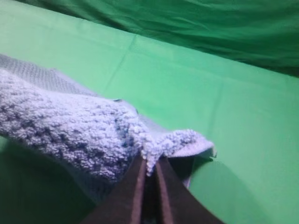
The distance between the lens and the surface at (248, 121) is 44.2 cm.
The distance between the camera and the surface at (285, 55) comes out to 48.8 cm.
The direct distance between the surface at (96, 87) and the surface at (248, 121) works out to 31.8 cm.
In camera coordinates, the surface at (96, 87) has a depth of 50.4 cm.
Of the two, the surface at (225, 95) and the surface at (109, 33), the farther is the surface at (109, 33).
